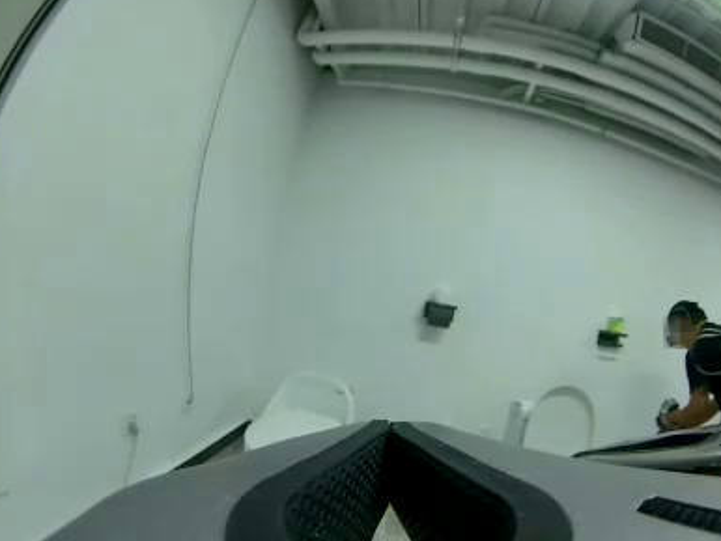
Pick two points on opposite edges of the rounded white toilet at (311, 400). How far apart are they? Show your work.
True span ≈ 44.6 cm
Endpoints: (259, 414), (352, 390)
Span in pixels = √((352 − 259)² + (414 − 390)²) = 96 px
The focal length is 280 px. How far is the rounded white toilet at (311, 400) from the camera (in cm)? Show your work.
Distance from the camera = focal length × true span / span in pixels = 280 × 44.6 / 96 = 130.1 cm
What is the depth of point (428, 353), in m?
1.60
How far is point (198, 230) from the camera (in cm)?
105.2
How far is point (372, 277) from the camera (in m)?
1.66
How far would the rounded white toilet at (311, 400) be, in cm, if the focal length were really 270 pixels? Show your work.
Distance from the camera = focal length × true span / span in pixels = 270 × 44.6 / 96 = 125.4 cm
